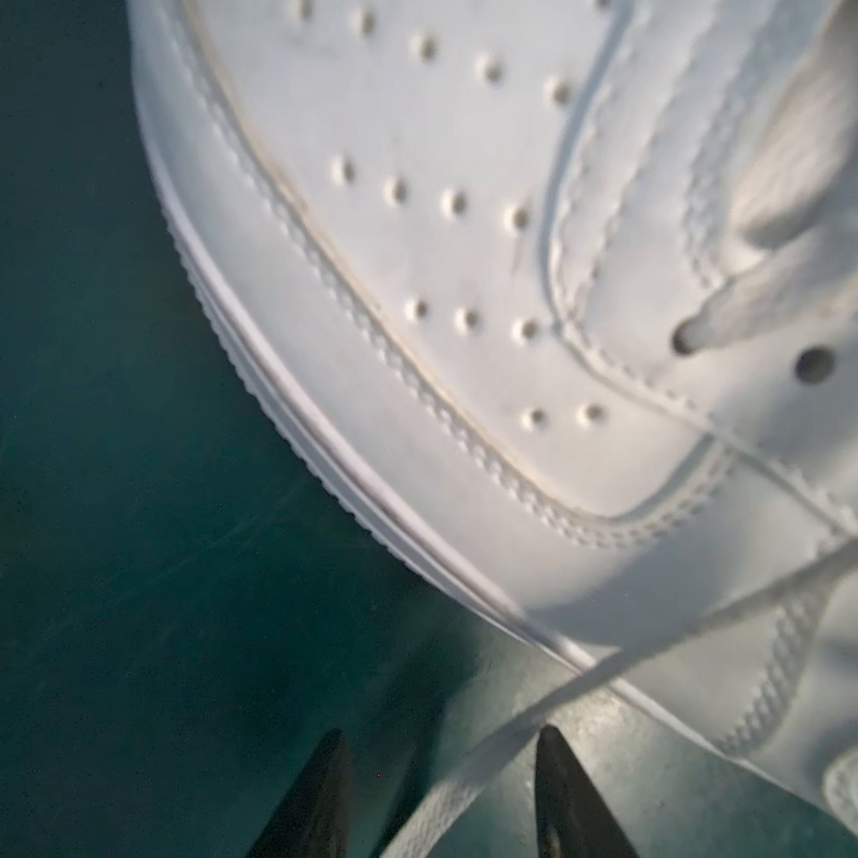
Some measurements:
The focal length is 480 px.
Quick one: depth of the sneaker located at (x=614, y=266)? Tell me briefly.
=> Estimated at 0.056 m.
sideways and vertical correction to aim the gripper at the sneaker located at (x=614, y=266)? Answer in a sentence.
=> Shift 0.021 m right and 0.082 m up.
